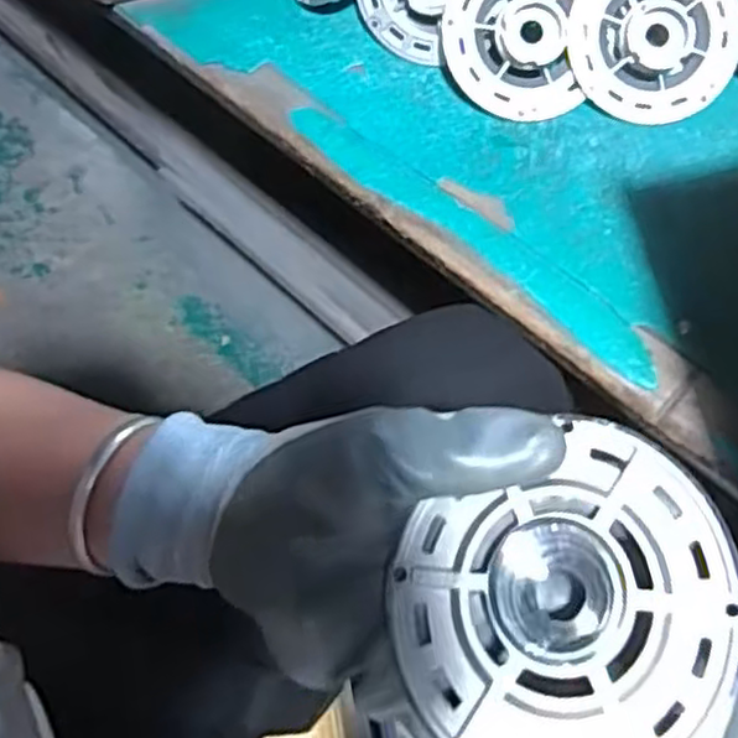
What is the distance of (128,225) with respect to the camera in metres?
1.355

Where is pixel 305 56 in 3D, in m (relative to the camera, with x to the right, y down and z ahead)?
(-0.044, -0.220, 0.568)

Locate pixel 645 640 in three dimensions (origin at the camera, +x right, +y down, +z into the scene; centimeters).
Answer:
(8.6, 8.0, 27.0)

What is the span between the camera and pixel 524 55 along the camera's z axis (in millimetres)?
503

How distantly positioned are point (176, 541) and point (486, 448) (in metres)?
0.122

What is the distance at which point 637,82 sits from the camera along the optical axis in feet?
1.674

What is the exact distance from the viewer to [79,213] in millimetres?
1375

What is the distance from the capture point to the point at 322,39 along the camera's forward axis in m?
0.571

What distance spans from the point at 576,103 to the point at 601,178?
58mm

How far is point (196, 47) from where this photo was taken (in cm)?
58.2

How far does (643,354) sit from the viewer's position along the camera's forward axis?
47.4 centimetres

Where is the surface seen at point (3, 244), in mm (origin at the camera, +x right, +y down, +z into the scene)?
(-565, -208, 1372)

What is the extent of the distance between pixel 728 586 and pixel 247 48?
1.523 ft

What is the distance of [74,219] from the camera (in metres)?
1.376

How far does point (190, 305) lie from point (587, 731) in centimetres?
109.9

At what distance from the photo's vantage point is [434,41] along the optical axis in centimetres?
54.1

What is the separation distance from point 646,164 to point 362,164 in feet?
0.604
